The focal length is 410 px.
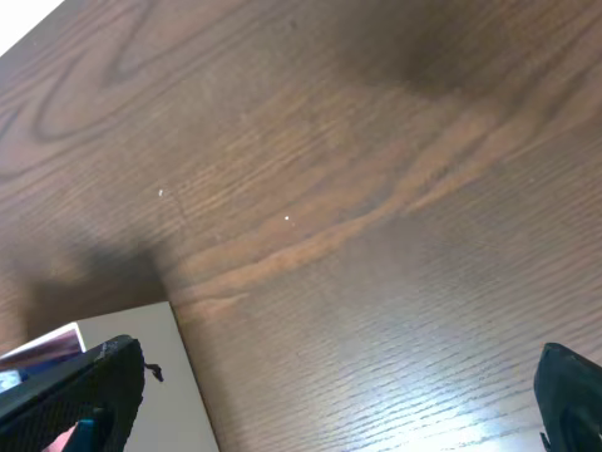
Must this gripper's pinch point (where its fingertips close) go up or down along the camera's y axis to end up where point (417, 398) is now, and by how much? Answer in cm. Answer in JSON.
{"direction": "down", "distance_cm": 8.8}

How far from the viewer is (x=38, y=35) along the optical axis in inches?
17.34

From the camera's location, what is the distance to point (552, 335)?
0.251 meters

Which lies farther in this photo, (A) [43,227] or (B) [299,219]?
(A) [43,227]

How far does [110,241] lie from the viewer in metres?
0.395

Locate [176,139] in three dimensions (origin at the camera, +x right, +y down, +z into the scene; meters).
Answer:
(-0.109, -0.076, 0.370)

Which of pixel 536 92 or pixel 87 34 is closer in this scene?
pixel 536 92

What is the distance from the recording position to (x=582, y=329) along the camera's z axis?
0.244 metres

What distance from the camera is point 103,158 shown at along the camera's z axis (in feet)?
1.318

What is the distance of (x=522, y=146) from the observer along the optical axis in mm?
261

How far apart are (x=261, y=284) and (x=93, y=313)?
0.181m

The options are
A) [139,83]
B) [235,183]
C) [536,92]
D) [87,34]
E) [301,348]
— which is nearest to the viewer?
[536,92]

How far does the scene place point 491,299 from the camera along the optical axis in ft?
0.873

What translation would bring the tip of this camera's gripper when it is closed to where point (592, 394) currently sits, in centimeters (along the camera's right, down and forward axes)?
(4.5, -0.3, -2.5)

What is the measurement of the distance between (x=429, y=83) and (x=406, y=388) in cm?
22.0

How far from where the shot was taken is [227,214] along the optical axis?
13.68 inches

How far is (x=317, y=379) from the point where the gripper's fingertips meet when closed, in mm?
233

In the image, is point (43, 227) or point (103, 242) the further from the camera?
point (43, 227)

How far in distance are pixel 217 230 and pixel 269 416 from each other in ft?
0.513

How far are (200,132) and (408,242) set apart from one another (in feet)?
0.663

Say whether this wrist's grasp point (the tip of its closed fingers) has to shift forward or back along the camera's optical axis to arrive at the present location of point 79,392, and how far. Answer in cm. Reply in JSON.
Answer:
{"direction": "back", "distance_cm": 1.7}

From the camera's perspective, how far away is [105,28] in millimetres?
406

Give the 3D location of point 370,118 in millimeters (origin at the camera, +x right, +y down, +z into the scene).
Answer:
(53, -81, 302)

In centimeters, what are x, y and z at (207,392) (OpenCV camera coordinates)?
(-7.8, 14.0, 35.0)

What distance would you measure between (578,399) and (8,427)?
98 mm

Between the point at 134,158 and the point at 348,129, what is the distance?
205mm

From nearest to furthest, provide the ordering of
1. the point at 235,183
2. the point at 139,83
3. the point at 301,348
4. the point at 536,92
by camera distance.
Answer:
the point at 536,92 → the point at 301,348 → the point at 235,183 → the point at 139,83
